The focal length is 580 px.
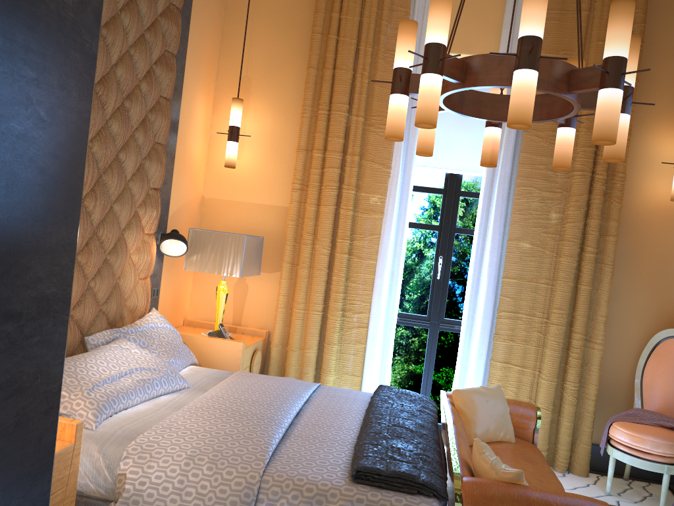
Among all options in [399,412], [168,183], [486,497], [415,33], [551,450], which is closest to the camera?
[486,497]

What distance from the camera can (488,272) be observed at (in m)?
4.31

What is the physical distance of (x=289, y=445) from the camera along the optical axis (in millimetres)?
2561

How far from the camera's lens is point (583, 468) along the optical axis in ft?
13.7

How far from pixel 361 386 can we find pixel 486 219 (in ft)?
5.18

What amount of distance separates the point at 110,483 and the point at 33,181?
71.4 inches

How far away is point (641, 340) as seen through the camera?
14.2ft

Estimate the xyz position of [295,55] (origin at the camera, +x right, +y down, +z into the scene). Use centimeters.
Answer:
(-33, -167, 464)

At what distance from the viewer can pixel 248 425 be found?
2598 mm

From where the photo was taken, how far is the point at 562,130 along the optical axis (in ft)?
9.37

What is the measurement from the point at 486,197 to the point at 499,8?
4.74 ft

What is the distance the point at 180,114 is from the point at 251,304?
5.12ft

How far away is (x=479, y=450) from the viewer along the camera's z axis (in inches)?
96.9

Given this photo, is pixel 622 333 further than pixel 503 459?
Yes

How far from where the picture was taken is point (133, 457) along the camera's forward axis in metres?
2.29

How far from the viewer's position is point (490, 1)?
4.43 meters

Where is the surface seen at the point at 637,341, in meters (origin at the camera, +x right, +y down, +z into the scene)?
(2.23, 0.56, 4.32)

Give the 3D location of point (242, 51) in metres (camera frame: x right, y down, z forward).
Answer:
(-0.76, -1.73, 4.71)

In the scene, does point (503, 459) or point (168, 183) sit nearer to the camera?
point (503, 459)

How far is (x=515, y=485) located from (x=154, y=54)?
10.0 feet

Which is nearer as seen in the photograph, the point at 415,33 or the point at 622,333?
the point at 415,33

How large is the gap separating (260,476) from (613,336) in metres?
3.17

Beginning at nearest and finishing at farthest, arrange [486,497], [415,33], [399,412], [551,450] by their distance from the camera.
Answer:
[486,497] < [415,33] < [399,412] < [551,450]
